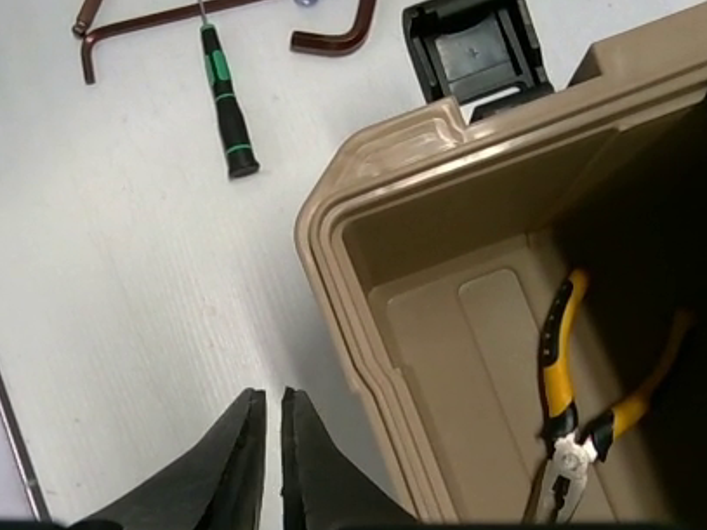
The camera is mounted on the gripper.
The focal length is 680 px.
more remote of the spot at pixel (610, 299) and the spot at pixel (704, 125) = spot at pixel (610, 299)
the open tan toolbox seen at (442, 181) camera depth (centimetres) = 25.1
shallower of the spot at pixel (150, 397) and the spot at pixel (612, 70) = spot at pixel (612, 70)
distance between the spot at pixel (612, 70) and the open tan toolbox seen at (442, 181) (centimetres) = 6.8
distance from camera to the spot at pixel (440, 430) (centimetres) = 39.1
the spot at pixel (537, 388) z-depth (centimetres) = 39.1
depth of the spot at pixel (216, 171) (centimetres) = 42.7
